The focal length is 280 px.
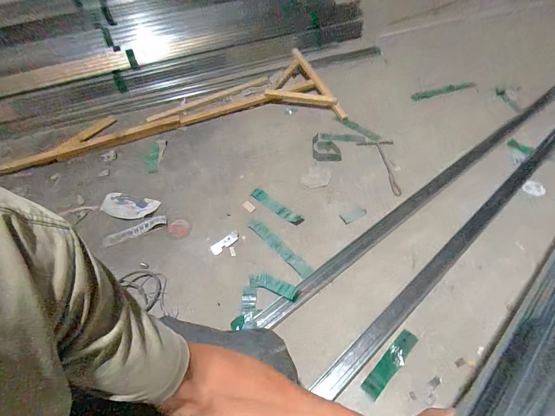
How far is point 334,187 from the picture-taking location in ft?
3.409

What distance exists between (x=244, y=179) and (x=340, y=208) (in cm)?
39.4

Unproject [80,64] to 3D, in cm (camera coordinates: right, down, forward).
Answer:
(-102.4, -74.7, 146.6)

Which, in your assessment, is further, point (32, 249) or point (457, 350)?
point (457, 350)

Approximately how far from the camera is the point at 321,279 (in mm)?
810

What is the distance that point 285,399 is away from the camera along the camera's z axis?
0.327 meters

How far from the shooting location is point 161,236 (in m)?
0.953

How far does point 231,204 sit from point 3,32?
4.744 feet

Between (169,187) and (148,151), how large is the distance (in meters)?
0.268

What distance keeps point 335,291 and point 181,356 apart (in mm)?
568

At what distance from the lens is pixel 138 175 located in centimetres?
113.5

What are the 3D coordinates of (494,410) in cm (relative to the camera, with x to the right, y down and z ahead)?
(45.9, 42.9, 59.7)

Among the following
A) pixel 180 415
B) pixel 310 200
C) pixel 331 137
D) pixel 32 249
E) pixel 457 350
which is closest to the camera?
pixel 32 249

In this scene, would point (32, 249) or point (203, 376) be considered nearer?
point (32, 249)

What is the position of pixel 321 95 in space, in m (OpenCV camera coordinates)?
(0.211, -0.535, 1.343)

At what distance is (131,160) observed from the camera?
1.211 metres

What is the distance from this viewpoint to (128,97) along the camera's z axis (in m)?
1.437

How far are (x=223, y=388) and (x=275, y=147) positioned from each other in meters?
1.034

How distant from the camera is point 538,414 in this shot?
0.583m

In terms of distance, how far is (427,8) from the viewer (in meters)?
1.838

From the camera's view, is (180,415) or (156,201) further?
(156,201)

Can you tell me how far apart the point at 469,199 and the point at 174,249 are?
3.249 ft

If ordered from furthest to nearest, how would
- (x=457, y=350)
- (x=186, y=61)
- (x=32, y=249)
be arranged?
(x=186, y=61), (x=457, y=350), (x=32, y=249)
